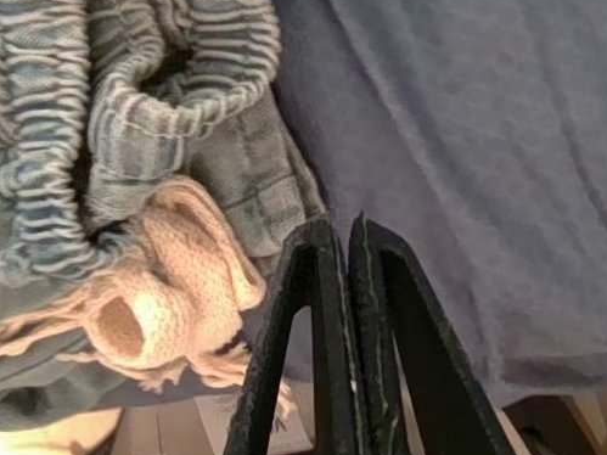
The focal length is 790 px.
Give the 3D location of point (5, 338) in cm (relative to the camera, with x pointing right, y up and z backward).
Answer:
(-13.5, -5.0, -34.4)

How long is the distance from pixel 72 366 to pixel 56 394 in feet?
0.14

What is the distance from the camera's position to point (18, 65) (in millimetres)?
282

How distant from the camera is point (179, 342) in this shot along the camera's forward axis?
302mm

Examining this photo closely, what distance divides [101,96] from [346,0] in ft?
0.30

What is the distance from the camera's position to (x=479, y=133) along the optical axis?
275 mm

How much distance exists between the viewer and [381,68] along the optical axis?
0.28 m

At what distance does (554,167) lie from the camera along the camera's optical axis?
0.27m

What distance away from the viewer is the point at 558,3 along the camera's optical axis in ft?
0.84

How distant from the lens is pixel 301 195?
12.21 inches

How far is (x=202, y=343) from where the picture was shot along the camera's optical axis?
32.3cm

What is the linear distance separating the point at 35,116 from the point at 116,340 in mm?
92

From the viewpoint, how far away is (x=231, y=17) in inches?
10.75

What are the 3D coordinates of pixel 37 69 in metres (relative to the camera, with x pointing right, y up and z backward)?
(-0.096, 0.056, -0.279)

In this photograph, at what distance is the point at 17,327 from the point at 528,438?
18.87 inches

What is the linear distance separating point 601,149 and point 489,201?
4.0cm

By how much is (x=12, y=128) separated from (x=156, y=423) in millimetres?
543

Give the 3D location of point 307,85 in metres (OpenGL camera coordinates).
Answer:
(0.000, 0.053, -0.295)
